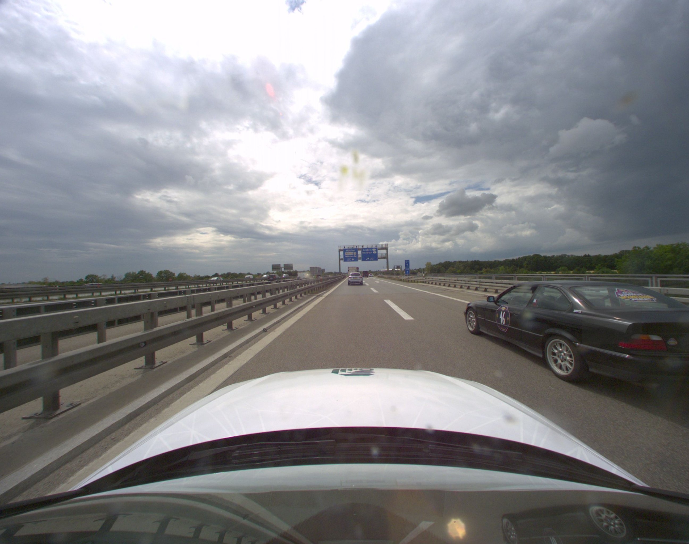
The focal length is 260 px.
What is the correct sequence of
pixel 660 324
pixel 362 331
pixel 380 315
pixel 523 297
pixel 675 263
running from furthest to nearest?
1. pixel 675 263
2. pixel 380 315
3. pixel 362 331
4. pixel 523 297
5. pixel 660 324

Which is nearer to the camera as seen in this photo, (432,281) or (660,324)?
(660,324)

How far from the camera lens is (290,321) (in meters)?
8.15

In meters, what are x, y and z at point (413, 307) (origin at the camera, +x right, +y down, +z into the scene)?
(2.72, 1.54, 10.92)

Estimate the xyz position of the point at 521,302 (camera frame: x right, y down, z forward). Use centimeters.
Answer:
(315, 58, 473)

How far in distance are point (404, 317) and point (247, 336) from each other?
488 cm

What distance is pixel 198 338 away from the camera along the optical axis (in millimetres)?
5488

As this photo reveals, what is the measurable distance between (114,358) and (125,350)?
0.22 m

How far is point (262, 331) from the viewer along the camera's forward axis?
21.7 feet

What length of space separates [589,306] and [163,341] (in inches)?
247

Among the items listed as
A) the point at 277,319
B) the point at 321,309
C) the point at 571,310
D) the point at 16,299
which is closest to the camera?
the point at 571,310

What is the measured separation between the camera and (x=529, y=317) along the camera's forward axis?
4.19 metres

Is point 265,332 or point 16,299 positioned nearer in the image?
point 265,332

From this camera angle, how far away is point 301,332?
260 inches

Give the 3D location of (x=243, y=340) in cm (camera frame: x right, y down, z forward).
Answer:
(-230, 150, 558)

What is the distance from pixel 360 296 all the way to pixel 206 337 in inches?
439

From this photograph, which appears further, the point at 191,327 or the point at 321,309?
the point at 321,309

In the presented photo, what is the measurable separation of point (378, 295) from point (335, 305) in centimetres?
569

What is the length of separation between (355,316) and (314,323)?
1.77m

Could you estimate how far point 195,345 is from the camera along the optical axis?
5165 millimetres

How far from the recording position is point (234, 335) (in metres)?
6.01

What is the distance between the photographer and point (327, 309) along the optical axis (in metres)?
10.8

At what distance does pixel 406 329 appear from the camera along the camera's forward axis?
6743mm
